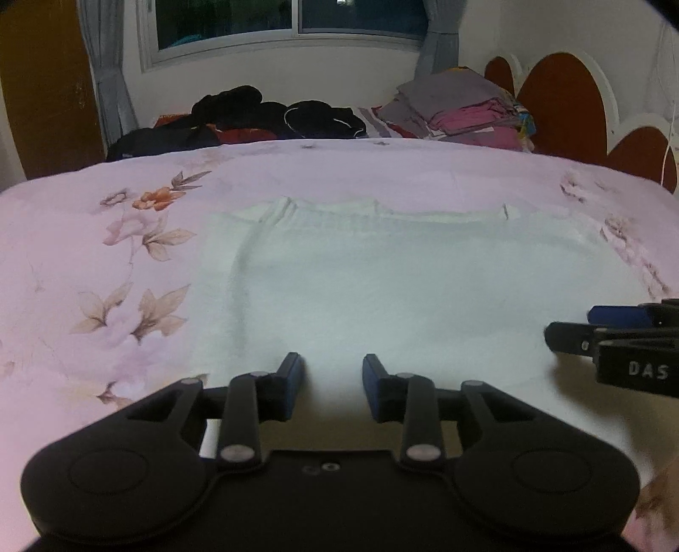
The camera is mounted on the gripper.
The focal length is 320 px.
The direct distance between the spot at x=475, y=208 and the white garment at x=403, y=289 works out to 15.4 centimeters.
From the viewpoint of this photo, the white garment at x=403, y=289 is 20.5 centimeters away.
From the lens, the pink floral bedspread at x=85, y=254 is about 22.8 centimeters away.
The segment joining the red scalloped headboard at x=559, y=98 and the pink floral bedspread at x=85, y=254 has a length of 166.5 centimeters.
The spot at x=327, y=299 and the spot at x=487, y=73 sit about 200.1 centimeters from each other.
Ranking the red scalloped headboard at x=559, y=98 and the spot at x=327, y=299 by depth, the farther comes out as the red scalloped headboard at x=559, y=98.
